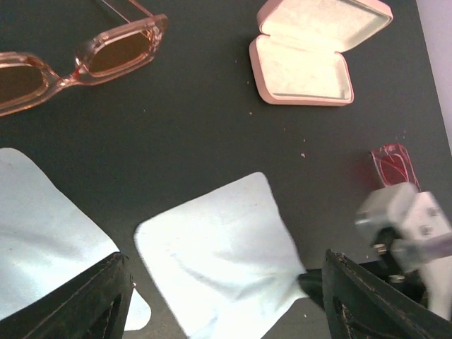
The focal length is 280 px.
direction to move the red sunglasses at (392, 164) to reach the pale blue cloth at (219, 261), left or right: left
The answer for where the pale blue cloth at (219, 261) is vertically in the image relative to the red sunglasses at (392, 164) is down.
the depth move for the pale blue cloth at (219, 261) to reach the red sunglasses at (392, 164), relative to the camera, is farther
